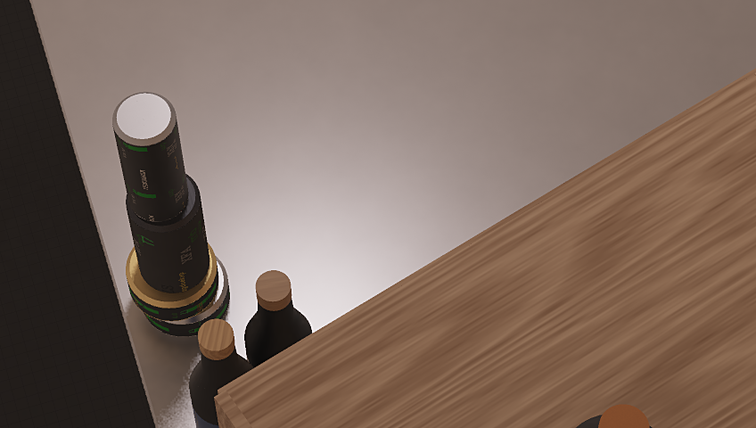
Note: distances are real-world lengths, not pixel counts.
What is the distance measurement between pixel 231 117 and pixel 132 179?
35.2 centimetres

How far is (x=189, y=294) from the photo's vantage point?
2.019 metres

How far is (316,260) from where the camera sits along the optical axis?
211.6cm

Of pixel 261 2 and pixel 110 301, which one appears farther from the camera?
pixel 110 301

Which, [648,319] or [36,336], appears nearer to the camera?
[648,319]

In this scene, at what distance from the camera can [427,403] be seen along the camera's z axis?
1.513 meters

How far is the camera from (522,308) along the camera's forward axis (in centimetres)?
155.0

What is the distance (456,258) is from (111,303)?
152.1 cm

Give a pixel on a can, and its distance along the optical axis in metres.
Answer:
(172, 246), 1.941 metres

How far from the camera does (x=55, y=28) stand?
225.6 centimetres

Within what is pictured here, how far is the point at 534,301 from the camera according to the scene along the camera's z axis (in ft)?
5.094

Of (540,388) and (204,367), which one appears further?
(204,367)

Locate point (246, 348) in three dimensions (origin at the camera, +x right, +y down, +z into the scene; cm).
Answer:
(-11.5, 11.8, 191.7)

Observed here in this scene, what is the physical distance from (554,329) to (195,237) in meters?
0.506

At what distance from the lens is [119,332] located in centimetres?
300.6

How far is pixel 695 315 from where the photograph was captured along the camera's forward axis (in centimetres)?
154.6

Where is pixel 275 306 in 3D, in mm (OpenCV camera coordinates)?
(-87, 78, 1841)

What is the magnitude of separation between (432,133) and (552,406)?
71.2cm
